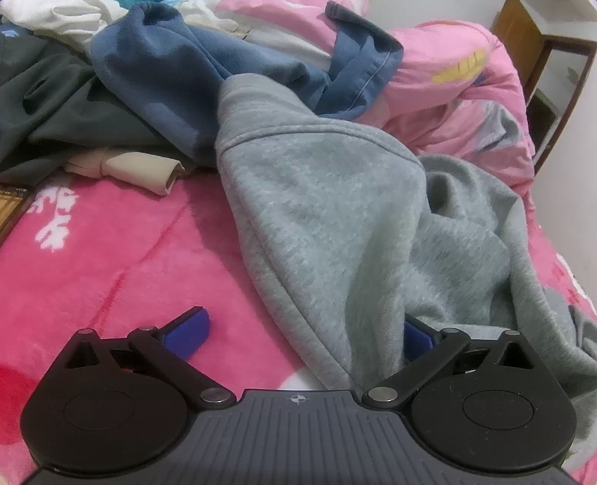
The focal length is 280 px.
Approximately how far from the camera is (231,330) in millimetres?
142

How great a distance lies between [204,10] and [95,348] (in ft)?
1.664

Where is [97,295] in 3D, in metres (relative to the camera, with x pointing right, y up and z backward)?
(-0.107, -0.028, -0.120)

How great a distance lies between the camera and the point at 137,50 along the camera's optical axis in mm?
137

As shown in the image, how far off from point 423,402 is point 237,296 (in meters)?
0.123

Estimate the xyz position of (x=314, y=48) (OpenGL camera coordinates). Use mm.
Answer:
(24, 278, -336)

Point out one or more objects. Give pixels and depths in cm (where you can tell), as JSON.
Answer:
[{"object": "pink bed", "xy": [120, 243], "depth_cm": 15.0}, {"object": "gray sweatshirt", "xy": [336, 209]}]

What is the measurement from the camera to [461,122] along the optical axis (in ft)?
1.498

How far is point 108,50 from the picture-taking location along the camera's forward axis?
132 millimetres

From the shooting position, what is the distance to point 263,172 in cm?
13.7

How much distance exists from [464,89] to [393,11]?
118.8 centimetres

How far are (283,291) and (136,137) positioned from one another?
0.159m

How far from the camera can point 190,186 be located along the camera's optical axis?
0.217 meters

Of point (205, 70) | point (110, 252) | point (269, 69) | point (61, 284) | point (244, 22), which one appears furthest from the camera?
point (244, 22)

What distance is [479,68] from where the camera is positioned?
0.386m

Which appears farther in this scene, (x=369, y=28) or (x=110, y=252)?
(x=369, y=28)

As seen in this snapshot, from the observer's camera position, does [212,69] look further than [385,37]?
No

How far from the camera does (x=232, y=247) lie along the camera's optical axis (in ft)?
0.606
